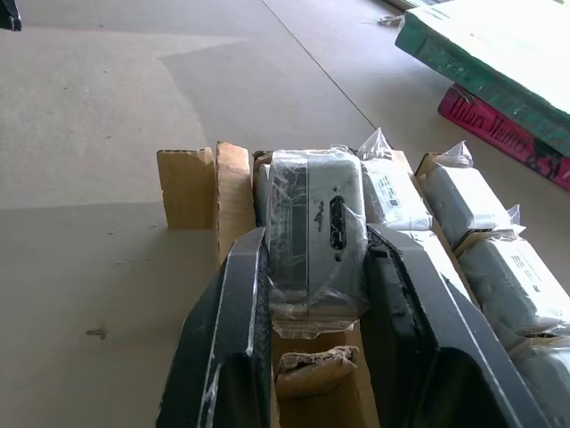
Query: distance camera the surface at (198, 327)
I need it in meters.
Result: 0.06 m
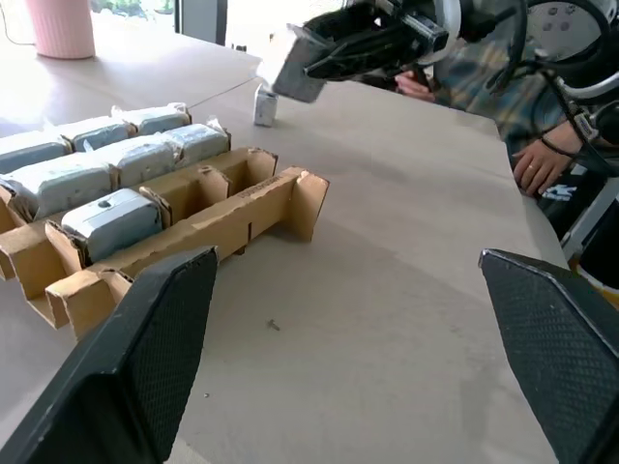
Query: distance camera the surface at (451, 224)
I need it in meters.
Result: 0.34 m
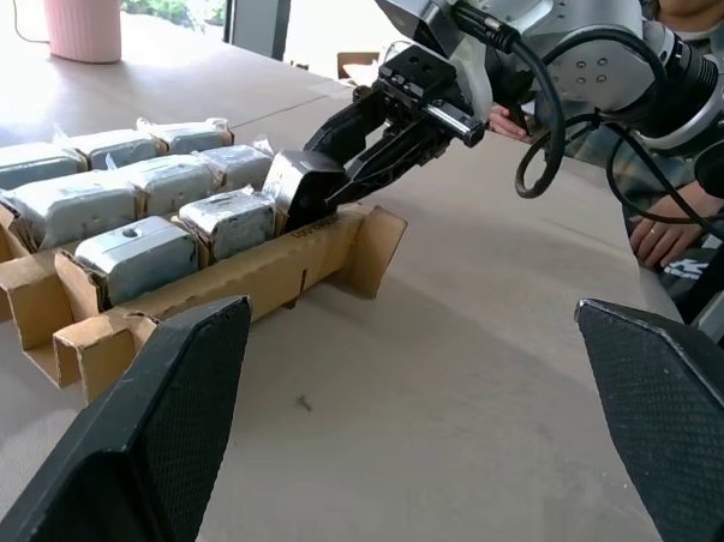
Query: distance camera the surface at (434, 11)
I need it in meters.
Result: 0.24 m
